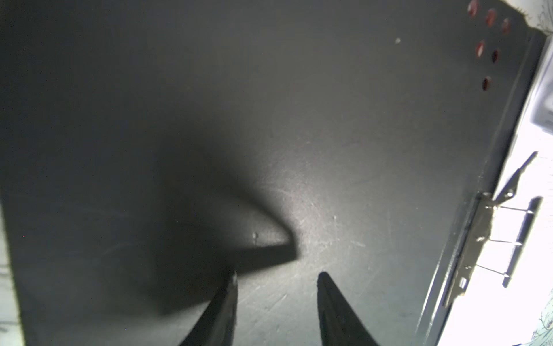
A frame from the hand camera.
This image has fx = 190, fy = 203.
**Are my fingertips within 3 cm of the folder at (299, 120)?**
No

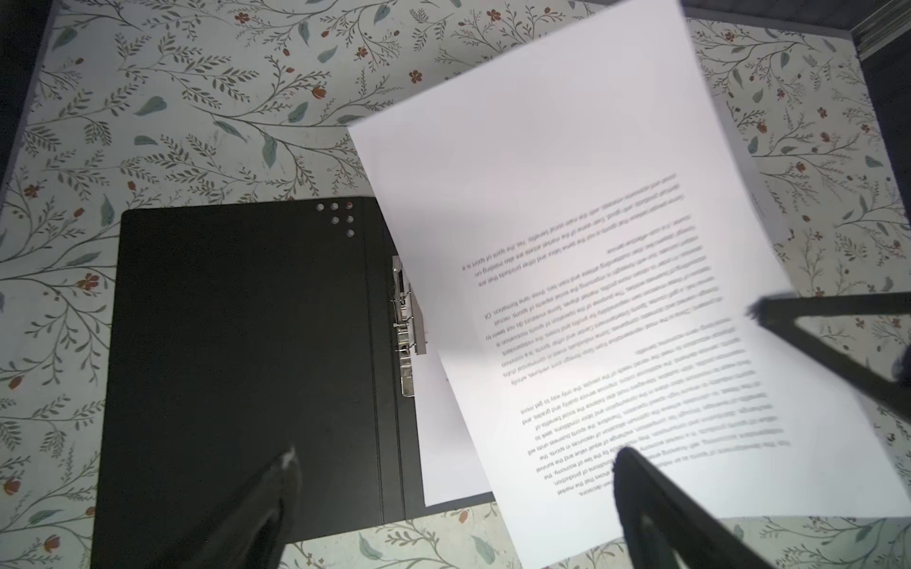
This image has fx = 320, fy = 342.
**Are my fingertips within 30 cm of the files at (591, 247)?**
Yes

